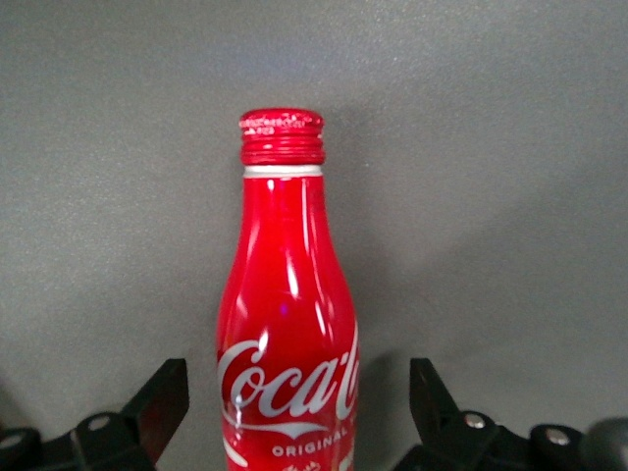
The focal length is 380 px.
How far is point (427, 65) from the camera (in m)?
0.147
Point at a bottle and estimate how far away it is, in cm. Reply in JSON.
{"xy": [287, 334], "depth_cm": 11.4}
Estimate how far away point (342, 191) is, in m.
0.155
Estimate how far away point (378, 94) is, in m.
0.149
